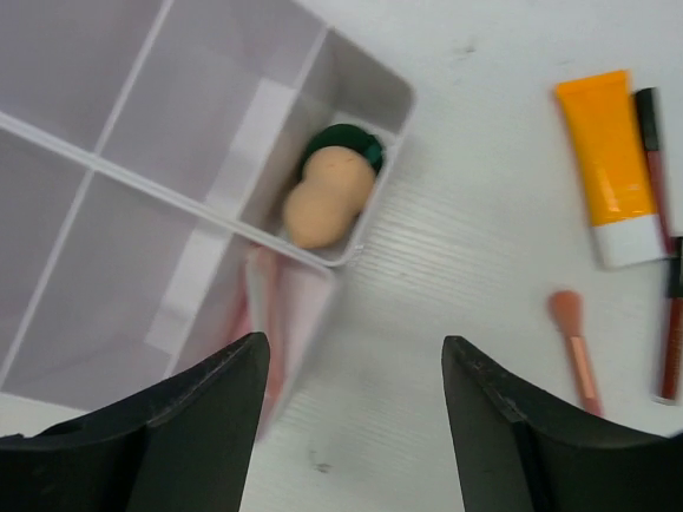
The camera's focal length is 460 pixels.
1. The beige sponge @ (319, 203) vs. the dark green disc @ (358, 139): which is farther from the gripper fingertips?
the dark green disc
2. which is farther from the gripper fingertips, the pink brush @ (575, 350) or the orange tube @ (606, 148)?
the orange tube
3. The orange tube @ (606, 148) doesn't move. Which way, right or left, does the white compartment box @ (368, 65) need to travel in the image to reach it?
right
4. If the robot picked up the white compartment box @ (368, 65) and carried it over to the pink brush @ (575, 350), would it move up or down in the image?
down
